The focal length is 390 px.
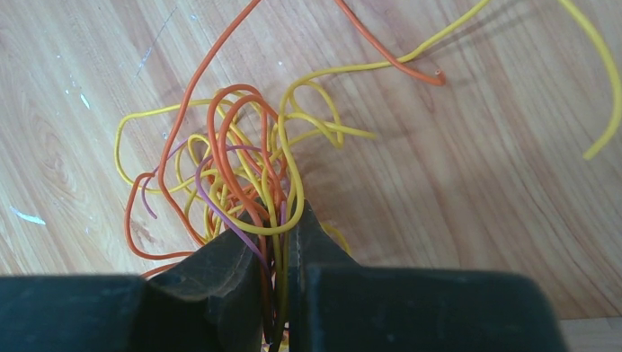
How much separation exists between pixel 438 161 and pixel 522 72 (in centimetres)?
3.8

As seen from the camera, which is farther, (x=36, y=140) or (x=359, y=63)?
(x=36, y=140)

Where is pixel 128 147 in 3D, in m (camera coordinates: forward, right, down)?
(0.191, -0.093, -0.014)

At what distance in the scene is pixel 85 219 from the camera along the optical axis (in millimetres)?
220

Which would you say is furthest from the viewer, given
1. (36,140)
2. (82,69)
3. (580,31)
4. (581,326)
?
(36,140)

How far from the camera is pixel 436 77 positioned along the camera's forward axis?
12.9 cm

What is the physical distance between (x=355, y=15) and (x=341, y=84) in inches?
0.96

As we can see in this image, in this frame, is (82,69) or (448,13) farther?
(82,69)

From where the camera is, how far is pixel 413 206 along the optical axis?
0.146 m

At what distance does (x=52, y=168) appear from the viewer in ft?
0.719

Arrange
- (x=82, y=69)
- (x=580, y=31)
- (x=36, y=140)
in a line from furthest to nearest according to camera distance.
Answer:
1. (x=36, y=140)
2. (x=82, y=69)
3. (x=580, y=31)

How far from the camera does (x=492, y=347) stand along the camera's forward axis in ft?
0.100

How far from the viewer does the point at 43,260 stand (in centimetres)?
25.1

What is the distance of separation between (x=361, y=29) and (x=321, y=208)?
0.071 meters

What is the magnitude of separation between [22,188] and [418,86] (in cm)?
24.8

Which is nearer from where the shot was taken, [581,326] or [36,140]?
[581,326]

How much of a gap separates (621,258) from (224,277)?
0.125 meters

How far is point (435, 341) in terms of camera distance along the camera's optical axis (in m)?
0.031

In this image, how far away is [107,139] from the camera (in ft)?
0.639

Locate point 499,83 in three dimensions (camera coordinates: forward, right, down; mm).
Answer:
(123, 59, -29)

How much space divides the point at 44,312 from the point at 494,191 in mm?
133

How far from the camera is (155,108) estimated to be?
0.177m

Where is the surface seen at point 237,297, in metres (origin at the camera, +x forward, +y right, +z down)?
(0.074, -0.014, 0.023)
